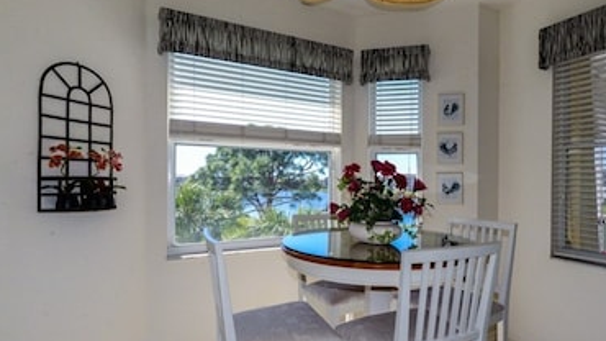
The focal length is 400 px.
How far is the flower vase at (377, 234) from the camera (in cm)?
194.5
